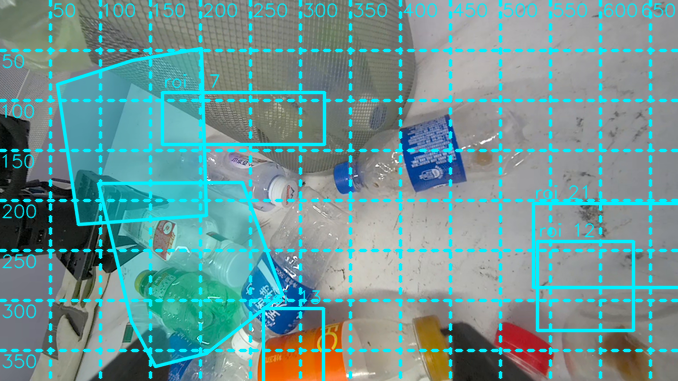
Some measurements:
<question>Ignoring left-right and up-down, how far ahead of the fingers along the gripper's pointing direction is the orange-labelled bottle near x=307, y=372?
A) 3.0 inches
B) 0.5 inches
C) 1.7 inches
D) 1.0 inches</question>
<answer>A) 3.0 inches</answer>
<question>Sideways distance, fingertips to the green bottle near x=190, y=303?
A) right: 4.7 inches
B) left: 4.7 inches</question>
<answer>B) left: 4.7 inches</answer>
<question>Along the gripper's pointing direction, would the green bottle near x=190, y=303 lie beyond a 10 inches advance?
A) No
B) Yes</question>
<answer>A) No</answer>
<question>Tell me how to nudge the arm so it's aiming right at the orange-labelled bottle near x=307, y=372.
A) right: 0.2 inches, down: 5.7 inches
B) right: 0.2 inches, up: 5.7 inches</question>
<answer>A) right: 0.2 inches, down: 5.7 inches</answer>
